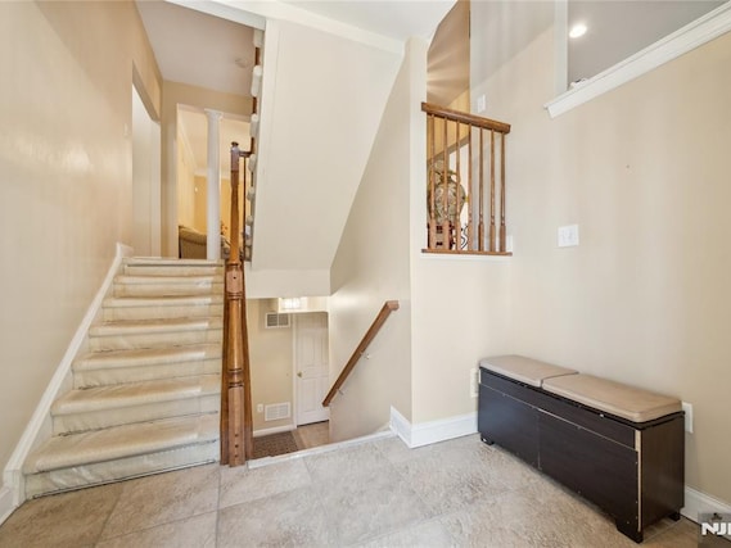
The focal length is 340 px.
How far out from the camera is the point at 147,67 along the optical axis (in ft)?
12.4

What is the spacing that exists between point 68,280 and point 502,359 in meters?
2.79

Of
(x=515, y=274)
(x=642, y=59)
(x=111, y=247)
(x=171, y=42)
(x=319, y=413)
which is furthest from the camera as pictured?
(x=319, y=413)

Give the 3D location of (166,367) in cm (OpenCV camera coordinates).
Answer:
(-136, 64, 231)

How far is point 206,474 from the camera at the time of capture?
5.66 feet

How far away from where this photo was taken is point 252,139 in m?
2.87

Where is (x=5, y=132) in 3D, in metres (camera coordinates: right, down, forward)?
(-1.58, -0.62, 1.50)

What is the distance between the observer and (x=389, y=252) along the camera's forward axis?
2.29 metres

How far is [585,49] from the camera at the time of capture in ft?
9.53

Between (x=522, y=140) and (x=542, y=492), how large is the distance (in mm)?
2065

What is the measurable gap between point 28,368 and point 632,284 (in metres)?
3.03

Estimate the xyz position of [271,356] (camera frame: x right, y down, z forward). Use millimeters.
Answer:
(-1483, 1303, 5343)

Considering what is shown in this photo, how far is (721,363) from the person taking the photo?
1335 mm

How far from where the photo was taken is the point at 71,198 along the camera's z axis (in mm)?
2134

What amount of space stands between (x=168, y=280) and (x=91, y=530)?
2131 millimetres

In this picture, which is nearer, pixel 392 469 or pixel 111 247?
pixel 392 469

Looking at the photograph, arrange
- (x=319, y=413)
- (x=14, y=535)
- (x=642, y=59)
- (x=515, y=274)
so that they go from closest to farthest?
(x=14, y=535) → (x=642, y=59) → (x=515, y=274) → (x=319, y=413)

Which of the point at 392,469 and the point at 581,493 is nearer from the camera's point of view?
the point at 581,493

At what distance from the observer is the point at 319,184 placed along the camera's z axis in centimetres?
289

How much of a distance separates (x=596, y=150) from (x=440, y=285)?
43.8 inches

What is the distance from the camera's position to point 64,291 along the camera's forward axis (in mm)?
2095

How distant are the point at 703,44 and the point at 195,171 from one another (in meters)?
8.19

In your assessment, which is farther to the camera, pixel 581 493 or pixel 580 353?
pixel 580 353
